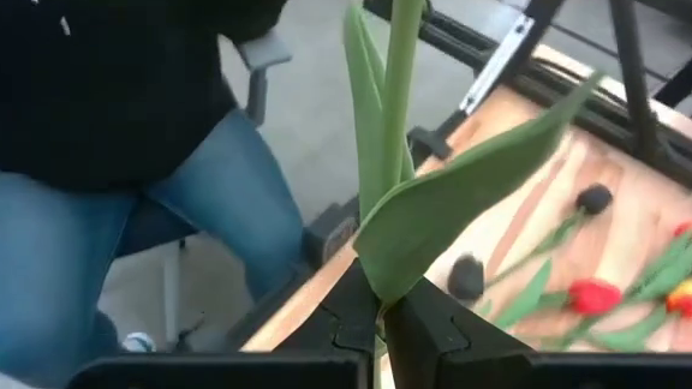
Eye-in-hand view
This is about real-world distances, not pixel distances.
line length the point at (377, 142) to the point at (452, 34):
65.4 centimeters
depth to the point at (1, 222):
46.4 centimeters
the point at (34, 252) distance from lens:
47.0 centimeters
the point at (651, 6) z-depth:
86.4 centimeters
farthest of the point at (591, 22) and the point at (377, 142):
the point at (591, 22)
